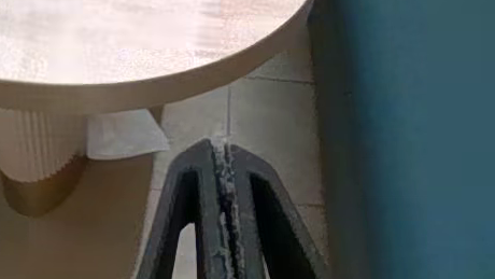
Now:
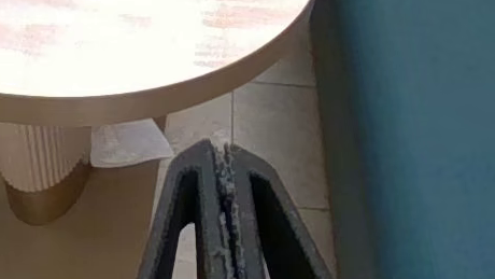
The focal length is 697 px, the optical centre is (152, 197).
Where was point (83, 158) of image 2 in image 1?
[79, 150]
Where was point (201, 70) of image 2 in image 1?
[201, 61]
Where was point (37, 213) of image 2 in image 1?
[32, 204]
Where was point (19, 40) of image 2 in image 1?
[21, 27]
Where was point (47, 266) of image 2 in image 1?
[42, 257]
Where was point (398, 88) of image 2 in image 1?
[396, 85]
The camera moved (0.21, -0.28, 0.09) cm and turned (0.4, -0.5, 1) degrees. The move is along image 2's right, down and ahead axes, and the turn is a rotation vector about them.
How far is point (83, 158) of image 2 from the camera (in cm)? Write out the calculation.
Match in image 1: (79, 150)
Lens distortion: small
Corrected for the turn = (79, 150) rotated by (-0.4, 0.5, -1) degrees = (84, 156)
Shift in y = 156 - 158 = -2 px, too small to triangulate
Depth by eye ≈ 118.1 cm
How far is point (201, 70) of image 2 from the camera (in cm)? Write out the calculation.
Match in image 1: (201, 61)
Lens distortion: small
Corrected for the turn = (201, 61) rotated by (-0.4, 0.5, -1) degrees = (205, 65)
Shift in y = 65 - 70 = -5 px, too small to triangulate
Depth by eye ≈ 34.3 cm
